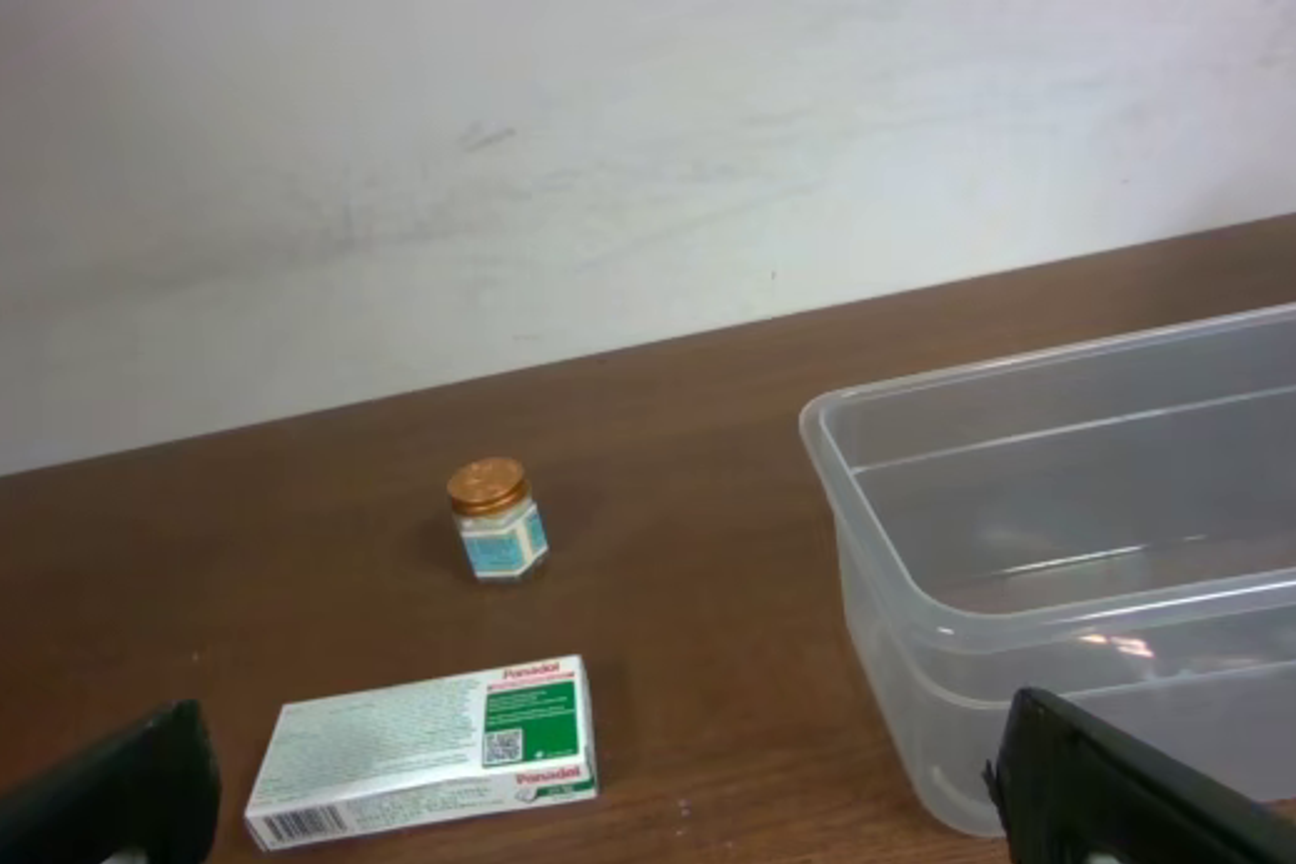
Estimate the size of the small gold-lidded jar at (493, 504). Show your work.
Actual size ~ 6.1 cm
Edges: (479, 462), (518, 579)
Apparent size = sqrt((518 - 479)**2 + (579 - 462)**2) = 123 px
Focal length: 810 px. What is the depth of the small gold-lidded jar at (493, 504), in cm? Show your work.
Distance from the camera = focal length * actual size / apparent size = 810 * 6.1 / 123 = 40.2 cm
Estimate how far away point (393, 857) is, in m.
0.28
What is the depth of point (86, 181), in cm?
56.0
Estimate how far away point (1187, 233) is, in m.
0.61
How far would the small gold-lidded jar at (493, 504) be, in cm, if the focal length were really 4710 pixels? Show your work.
Distance from the camera = focal length * actual size / apparent size = 4710 * 6.1 / 123 = 233.6 cm
